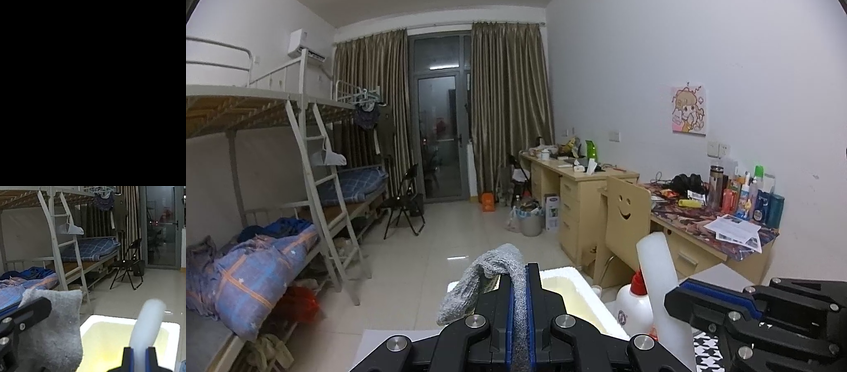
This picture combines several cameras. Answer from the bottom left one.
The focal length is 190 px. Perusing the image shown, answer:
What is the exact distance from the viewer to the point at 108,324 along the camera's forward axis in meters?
0.349

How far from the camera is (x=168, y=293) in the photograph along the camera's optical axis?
2606 millimetres

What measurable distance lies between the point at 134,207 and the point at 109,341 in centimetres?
358.6

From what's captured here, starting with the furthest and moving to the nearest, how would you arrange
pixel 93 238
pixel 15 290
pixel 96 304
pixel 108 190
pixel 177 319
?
pixel 93 238 → pixel 108 190 → pixel 96 304 → pixel 177 319 → pixel 15 290

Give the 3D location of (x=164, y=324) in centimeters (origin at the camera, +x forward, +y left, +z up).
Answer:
(31.0, -12.4, -7.9)

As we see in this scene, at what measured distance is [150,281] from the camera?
3168 millimetres

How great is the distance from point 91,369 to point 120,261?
3.079 meters

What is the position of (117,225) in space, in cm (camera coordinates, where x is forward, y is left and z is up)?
(341.1, -41.2, 98.8)

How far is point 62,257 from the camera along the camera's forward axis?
130.44 inches

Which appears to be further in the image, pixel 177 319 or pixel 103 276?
pixel 103 276

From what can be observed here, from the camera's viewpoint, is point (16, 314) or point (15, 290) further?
point (15, 290)

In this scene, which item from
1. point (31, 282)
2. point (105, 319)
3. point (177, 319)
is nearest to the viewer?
point (105, 319)

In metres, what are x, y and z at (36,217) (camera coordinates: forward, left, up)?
(2.977, 0.964, 1.021)

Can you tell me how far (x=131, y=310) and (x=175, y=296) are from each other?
721 mm

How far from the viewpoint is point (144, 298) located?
2526mm

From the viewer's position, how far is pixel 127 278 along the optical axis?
3413mm

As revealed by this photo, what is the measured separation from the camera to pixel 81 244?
144.31 inches

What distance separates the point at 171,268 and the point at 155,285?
1.026m

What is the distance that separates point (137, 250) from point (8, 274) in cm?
229.5

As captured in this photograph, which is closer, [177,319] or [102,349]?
[102,349]

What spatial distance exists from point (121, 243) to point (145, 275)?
820 mm

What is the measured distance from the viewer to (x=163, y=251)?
144.74 inches

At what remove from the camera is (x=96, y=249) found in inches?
131.43
